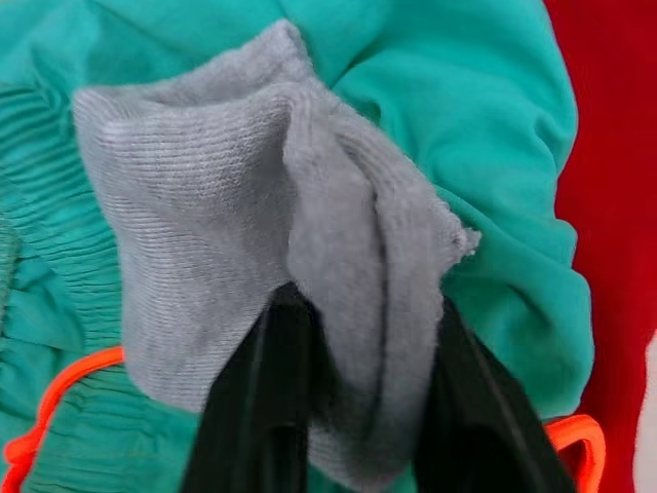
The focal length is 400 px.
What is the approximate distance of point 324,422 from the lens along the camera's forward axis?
7.0cm

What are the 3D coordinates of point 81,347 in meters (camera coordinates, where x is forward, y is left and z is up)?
(0.125, 0.078, -0.034)

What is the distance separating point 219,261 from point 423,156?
54mm

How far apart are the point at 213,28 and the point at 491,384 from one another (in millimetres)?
100

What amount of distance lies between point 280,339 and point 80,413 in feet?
0.302

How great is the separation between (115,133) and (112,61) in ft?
0.127

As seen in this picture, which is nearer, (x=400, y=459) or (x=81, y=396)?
(x=400, y=459)

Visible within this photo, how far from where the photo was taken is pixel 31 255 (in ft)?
0.398

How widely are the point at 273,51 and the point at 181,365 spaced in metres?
0.077

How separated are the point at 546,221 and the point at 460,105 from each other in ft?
0.113

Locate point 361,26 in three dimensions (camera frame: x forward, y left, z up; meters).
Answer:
(0.103, -0.008, 0.054)

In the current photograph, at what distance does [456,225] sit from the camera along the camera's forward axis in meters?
0.085

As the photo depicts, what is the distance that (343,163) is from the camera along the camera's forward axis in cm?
6.7

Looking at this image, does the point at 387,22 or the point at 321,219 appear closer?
the point at 321,219

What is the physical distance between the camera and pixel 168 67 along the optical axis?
10.4cm

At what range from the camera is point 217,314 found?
9.5cm

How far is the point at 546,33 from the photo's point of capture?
10.1 cm

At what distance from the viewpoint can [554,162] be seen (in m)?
0.099

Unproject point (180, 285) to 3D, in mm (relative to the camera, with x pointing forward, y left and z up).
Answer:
(94, 35, -11)

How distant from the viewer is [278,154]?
0.250 ft
